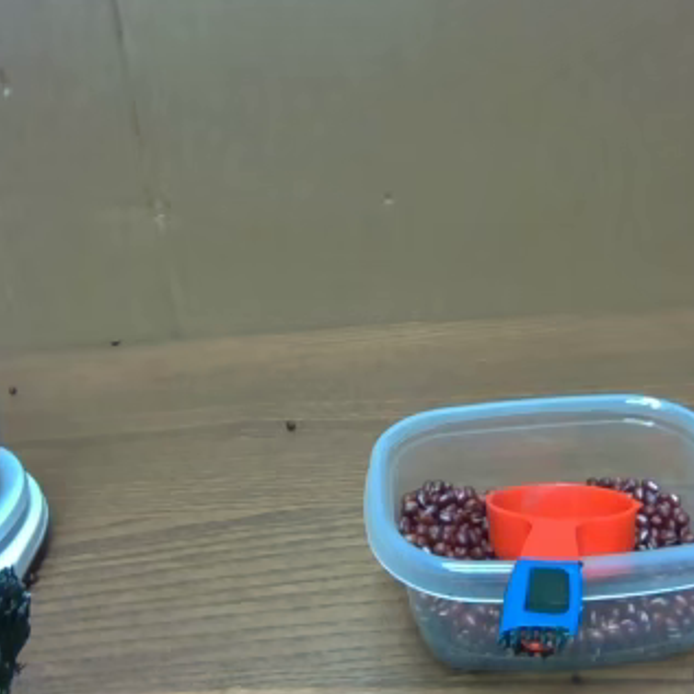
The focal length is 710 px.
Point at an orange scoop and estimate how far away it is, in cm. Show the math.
Position in the image: (568, 522)
Edge pixels: (489, 522), (633, 522)
Span in the image = 633 - 489 = 144 px
Actual span: about 5.9 cm
Distance from the camera = focal length * actual span / span in the image = 710 * 5.9 / 144 = 29.1 cm
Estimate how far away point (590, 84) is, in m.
0.549
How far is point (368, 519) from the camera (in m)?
0.288
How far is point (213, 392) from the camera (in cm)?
54.5
